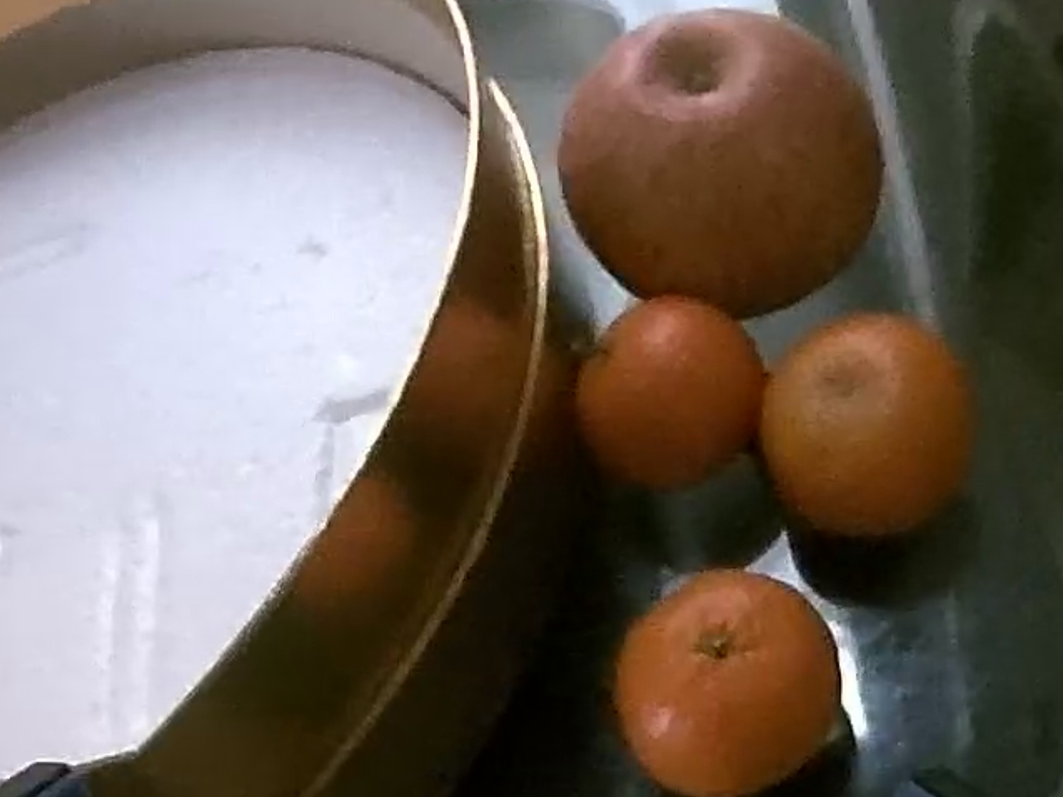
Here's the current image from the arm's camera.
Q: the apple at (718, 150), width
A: Something like 7.5 centimeters.
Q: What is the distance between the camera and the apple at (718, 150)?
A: 25.7 centimeters, roughly.
